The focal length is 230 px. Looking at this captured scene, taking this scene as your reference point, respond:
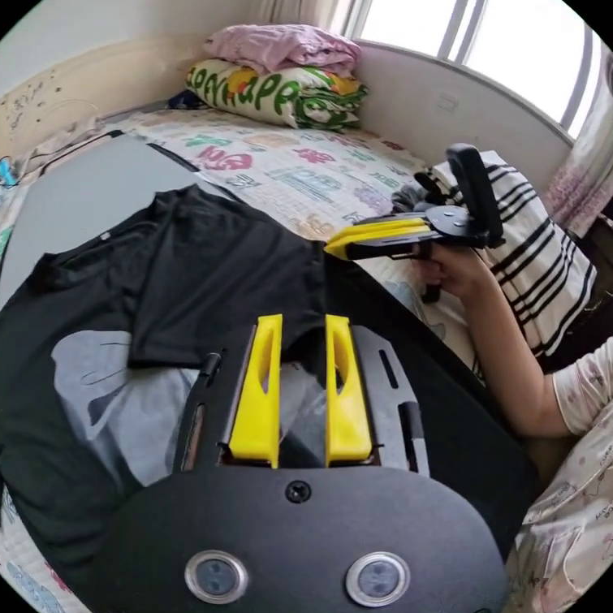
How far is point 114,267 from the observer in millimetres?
287

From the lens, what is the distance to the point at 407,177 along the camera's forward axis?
879 millimetres

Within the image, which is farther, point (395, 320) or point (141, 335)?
point (395, 320)

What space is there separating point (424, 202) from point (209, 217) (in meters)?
0.450

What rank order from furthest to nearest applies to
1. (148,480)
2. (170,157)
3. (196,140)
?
(196,140) → (170,157) → (148,480)

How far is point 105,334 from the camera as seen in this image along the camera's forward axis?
0.229m

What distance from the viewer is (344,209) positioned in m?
0.531

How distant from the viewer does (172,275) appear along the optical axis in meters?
0.295

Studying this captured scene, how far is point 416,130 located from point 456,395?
5.263 feet

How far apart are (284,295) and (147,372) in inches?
7.90

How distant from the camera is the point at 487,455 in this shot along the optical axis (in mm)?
217

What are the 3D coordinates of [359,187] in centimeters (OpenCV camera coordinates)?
(16.1, -36.3, 63.7)

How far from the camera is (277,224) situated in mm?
392

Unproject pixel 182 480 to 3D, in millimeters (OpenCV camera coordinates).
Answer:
(-33, 45, 44)

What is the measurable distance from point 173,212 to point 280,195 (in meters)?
0.251

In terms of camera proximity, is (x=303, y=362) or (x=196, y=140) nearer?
(x=303, y=362)

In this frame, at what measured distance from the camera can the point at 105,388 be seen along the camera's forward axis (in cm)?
19.3

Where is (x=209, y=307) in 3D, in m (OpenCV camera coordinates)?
(-0.125, 0.000, 0.281)

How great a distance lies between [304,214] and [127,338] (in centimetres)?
40.6

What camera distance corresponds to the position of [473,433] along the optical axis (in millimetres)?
238

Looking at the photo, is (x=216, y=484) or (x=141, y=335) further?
(x=141, y=335)

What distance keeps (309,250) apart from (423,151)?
1446 mm

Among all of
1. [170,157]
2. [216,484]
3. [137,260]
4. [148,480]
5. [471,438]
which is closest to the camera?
[216,484]
